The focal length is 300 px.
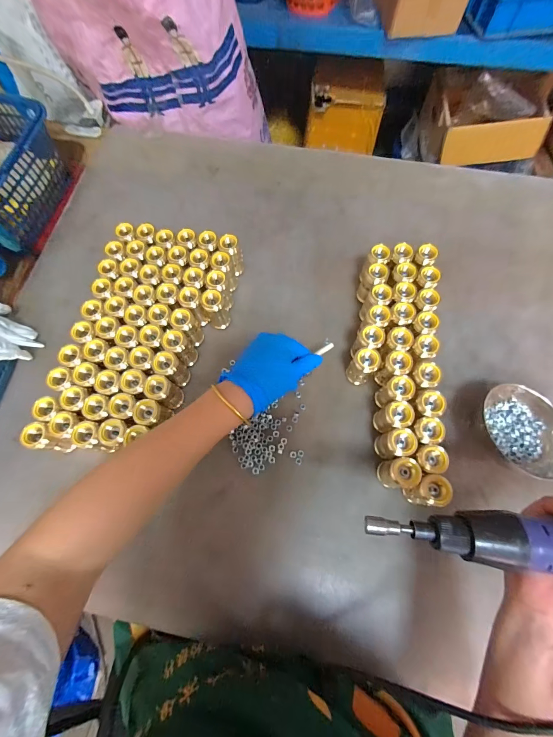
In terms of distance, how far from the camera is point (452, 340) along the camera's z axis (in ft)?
1.43

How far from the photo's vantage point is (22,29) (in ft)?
2.10

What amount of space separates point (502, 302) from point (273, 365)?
1.223 feet

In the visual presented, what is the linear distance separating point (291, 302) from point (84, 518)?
1.132ft

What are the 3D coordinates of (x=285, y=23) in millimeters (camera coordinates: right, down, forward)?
(25, -911, 797)

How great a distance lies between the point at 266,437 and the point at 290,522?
4.15 inches

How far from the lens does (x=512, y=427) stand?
38.0 cm

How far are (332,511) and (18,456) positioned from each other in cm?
44.4

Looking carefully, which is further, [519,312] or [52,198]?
[52,198]

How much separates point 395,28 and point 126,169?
2.433 ft

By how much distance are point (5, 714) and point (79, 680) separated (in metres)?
0.90

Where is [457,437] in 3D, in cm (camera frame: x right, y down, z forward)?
(24.0, 9.1, 39.9)

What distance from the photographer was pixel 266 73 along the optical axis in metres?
1.06

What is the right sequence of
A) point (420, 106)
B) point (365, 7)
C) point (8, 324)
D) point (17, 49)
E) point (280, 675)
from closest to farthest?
point (280, 675), point (8, 324), point (17, 49), point (365, 7), point (420, 106)

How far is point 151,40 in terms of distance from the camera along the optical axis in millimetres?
478

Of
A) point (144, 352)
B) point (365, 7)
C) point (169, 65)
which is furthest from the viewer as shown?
point (365, 7)

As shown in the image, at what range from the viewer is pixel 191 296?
1.361ft

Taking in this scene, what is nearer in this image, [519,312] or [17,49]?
[519,312]

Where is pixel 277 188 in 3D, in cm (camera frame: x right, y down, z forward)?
(0.2, -31.9, 53.5)

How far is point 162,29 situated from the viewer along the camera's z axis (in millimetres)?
455

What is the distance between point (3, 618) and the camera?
18.6 cm

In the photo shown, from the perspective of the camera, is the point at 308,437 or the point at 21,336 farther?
the point at 21,336

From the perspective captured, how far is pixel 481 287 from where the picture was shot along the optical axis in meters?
0.46
